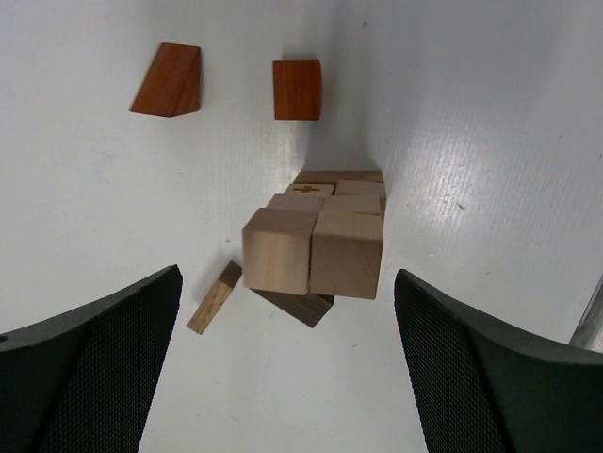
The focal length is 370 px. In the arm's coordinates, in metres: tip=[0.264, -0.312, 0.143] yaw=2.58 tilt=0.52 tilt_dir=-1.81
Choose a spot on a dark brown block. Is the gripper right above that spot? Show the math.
Dark brown block: at (300, 307)
Going straight down, the gripper lands at: (293, 256)
Offset right in the picture: about -0.015 m
Offset up in the picture: about -0.090 m
Picture right, in the arm's axes = (cos(yaw), sin(yaw)) = (cos(2.58), sin(2.58)) = (-0.846, 0.533)
Picture up, in the arm's axes = (-sin(yaw), cos(yaw)) = (-0.533, -0.846)
Move = offset right * picture right + offset up * picture up = -0.015 * (-0.846, 0.533) + (-0.090) * (-0.533, -0.846) = (0.061, 0.068) m
Goal = tip + move = (0.264, -0.312) + (0.061, 0.068) = (0.325, -0.244) m
Distance to move = sqrt(0.061^2 + 0.068^2) = 0.091 m
Lined up (within 0.02 m)? 0.091 >= 0.02, so no
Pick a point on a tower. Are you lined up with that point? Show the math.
Tower: at (314, 247)
Going straight down, the gripper lands at: (293, 256)
Offset right in the picture: about 0.009 m
Offset up in the picture: about 0.006 m
Picture right, in the arm's axes = (cos(yaw), sin(yaw)) = (cos(2.58), sin(2.58)) = (-0.846, 0.533)
Picture up, in the arm's axes = (-sin(yaw), cos(yaw)) = (-0.533, -0.846)
Move = offset right * picture right + offset up * picture up = 0.009 * (-0.846, 0.533) + 0.006 * (-0.533, -0.846) = (-0.011, 0.000) m
Goal = tip + move = (0.264, -0.312) + (-0.011, 0.000) = (0.253, -0.312) m
Distance to move = sqrt((-0.011)^2 + 0.000^2) = 0.011 m
Lined up (within 0.02 m)? 0.011 < 0.02, so yes
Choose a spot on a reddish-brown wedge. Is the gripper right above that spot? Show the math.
Reddish-brown wedge: at (168, 80)
Going straight down, the gripper lands at: (293, 256)
Offset right in the picture: about -0.104 m
Offset up in the picture: about 0.072 m
Picture right, in the arm's axes = (cos(yaw), sin(yaw)) = (cos(2.58), sin(2.58)) = (-0.846, 0.533)
Picture up, in the arm's axes = (-sin(yaw), cos(yaw)) = (-0.533, -0.846)
Move = offset right * picture right + offset up * picture up = -0.104 * (-0.846, 0.533) + 0.072 * (-0.533, -0.846) = (0.050, -0.116) m
Goal = tip + move = (0.264, -0.312) + (0.050, -0.116) = (0.314, -0.428) m
Distance to move = sqrt(0.050^2 + (-0.116)^2) = 0.126 m
Lined up (within 0.02 m)? 0.126 >= 0.02, so no
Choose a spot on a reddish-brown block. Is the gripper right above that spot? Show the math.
Reddish-brown block: at (297, 90)
Going straight down, the gripper lands at: (293, 256)
Offset right in the picture: about -0.019 m
Offset up in the picture: about 0.066 m
Picture right, in the arm's axes = (cos(yaw), sin(yaw)) = (cos(2.58), sin(2.58)) = (-0.846, 0.533)
Picture up, in the arm's axes = (-sin(yaw), cos(yaw)) = (-0.533, -0.846)
Move = offset right * picture right + offset up * picture up = -0.019 * (-0.846, 0.533) + 0.066 * (-0.533, -0.846) = (-0.019, -0.066) m
Goal = tip + move = (0.264, -0.312) + (-0.019, -0.066) = (0.245, -0.378) m
Distance to move = sqrt((-0.019)^2 + (-0.066)^2) = 0.069 m
Lined up (within 0.02 m)? 0.069 >= 0.02, so no
